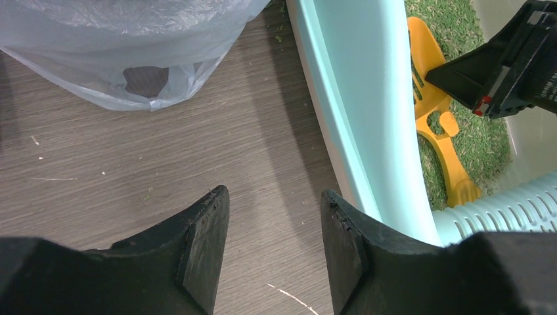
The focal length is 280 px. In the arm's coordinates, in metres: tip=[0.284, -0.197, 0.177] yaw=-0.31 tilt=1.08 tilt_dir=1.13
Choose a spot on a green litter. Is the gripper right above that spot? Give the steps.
Green litter: at (482, 147)
Going straight down, the gripper lands at: (239, 203)
Error right in the picture: about 0.321 m
Error up in the picture: about 0.077 m
Picture right, in the arm's axes = (cos(yaw), sin(yaw)) = (cos(-0.31), sin(-0.31)) = (0.952, -0.305)
Picture up, in the arm's axes = (-sin(yaw), cos(yaw)) = (0.305, 0.952)
Move = error right * picture right + error up * picture up = 0.321 * (0.952, -0.305) + 0.077 * (0.305, 0.952) = (0.329, -0.025) m
Target = tip + move = (0.284, -0.197) + (0.329, -0.025) = (0.613, -0.222) m
Distance to move = sqrt(0.329^2 + (-0.025)^2) = 0.330 m
Lined up (within 0.02 m)? 0.330 >= 0.02, so no
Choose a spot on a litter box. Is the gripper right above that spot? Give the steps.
Litter box: at (351, 34)
Going straight down, the gripper lands at: (239, 203)
Error right in the picture: about 0.068 m
Error up in the picture: about 0.126 m
Picture right, in the arm's axes = (cos(yaw), sin(yaw)) = (cos(-0.31), sin(-0.31)) = (0.952, -0.305)
Picture up, in the arm's axes = (-sin(yaw), cos(yaw)) = (0.305, 0.952)
Move = error right * picture right + error up * picture up = 0.068 * (0.952, -0.305) + 0.126 * (0.305, 0.952) = (0.103, 0.099) m
Target = tip + move = (0.284, -0.197) + (0.103, 0.099) = (0.387, -0.098) m
Distance to move = sqrt(0.103^2 + 0.099^2) = 0.143 m
Lined up (within 0.02 m)? 0.143 >= 0.02, so no
